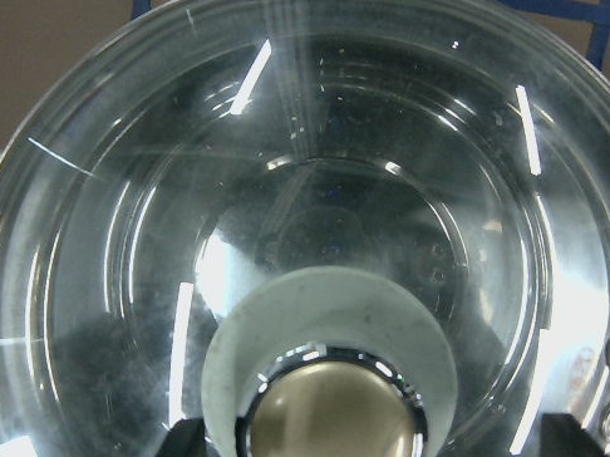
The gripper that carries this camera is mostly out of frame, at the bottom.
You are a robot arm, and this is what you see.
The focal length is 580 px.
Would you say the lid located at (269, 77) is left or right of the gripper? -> Left
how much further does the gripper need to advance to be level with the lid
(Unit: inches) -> ~1.9 inches
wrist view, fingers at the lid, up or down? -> Up
